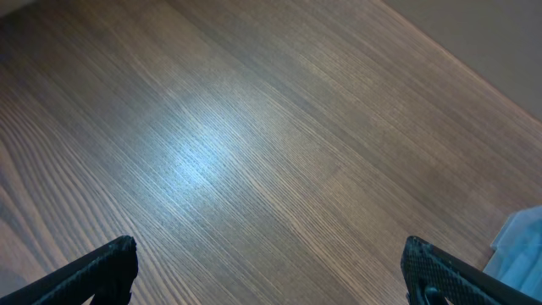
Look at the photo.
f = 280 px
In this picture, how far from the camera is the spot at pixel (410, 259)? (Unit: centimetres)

9.0 cm

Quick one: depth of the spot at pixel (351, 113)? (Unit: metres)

0.382 m

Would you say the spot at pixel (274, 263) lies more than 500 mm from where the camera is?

no

